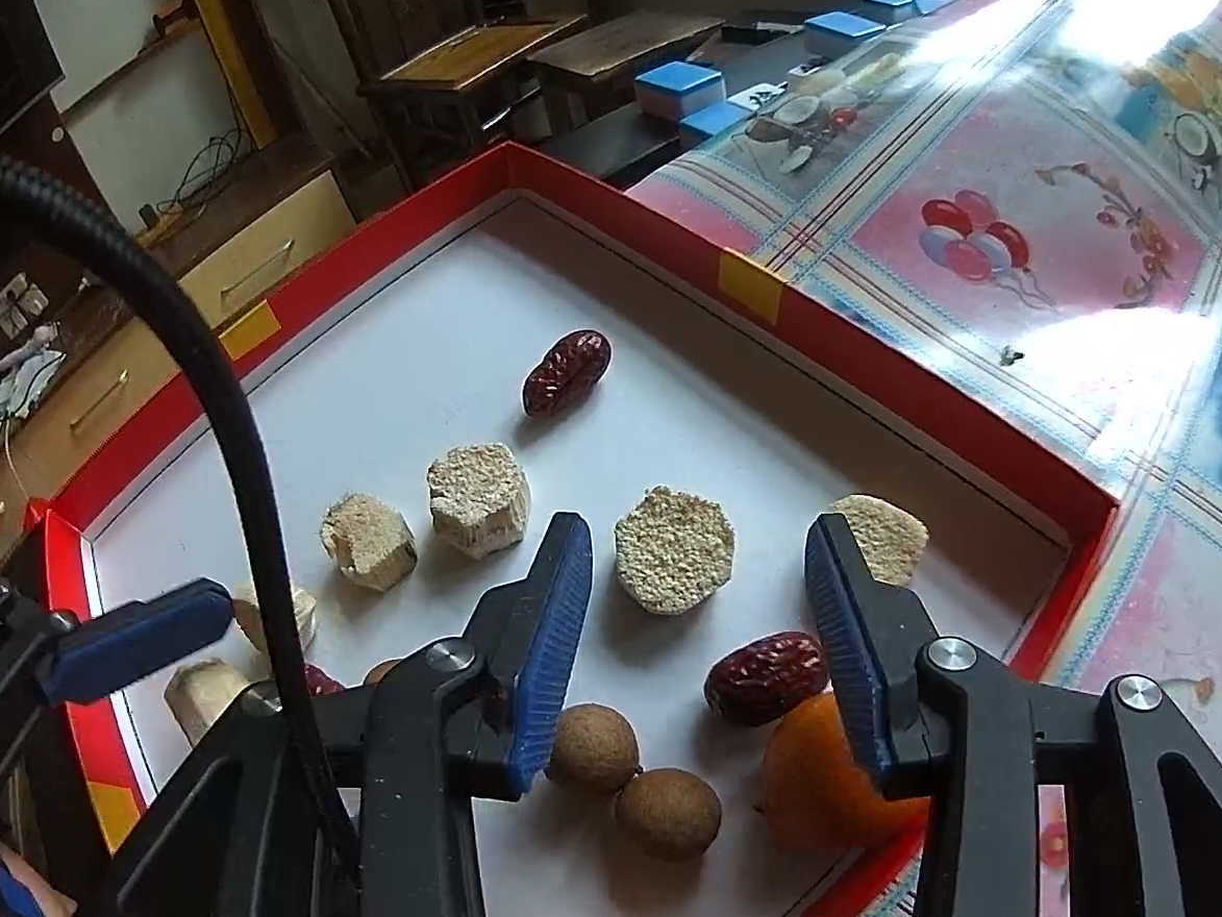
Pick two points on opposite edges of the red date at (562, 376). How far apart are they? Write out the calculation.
Real span ≈ 3.2 cm
Opposite edges: (528, 414), (601, 334)
Span in the image = √((601 − 528)² + (414 − 334)²) = 108 px
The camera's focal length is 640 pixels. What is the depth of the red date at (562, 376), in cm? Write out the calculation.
Distance = focal length × real span ÷ span in the image = 640 × 3.2 ÷ 108 = 19.0 cm
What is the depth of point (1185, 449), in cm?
16.6
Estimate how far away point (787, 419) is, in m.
0.186
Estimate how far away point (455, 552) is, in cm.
16.4
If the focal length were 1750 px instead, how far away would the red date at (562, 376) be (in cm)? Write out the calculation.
Distance = focal length × real span ÷ span in the image = 1750 × 3.2 ÷ 108 = 51.9 cm
